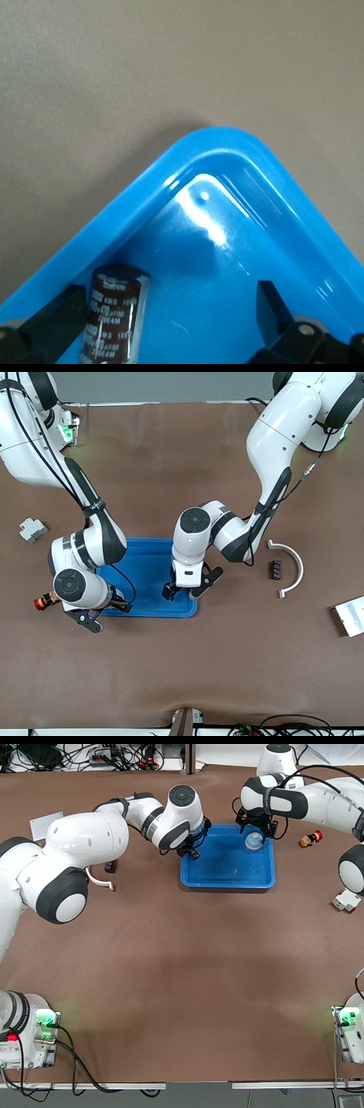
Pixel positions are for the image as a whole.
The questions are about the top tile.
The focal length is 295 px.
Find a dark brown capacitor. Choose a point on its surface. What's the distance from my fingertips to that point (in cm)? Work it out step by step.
Where the fingertips would meet: at (170, 296), depth ≈ 16.4 cm
Dark brown capacitor: at (114, 314), depth ≈ 13.8 cm
Forward = object depth − fingertip depth = 13.8 − 16.4 = -2.6 cm
Right of the fingertips ≈ -2.5 cm
Down from the fingertips ≈ -0.1 cm
Total distance = √(forward² + right² + down²) = √((-2.6)² + (-2.5)² + (-0.1)²) = 3.6 cm
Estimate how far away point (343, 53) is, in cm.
19.4
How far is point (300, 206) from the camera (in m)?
0.157
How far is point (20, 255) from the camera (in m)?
0.155
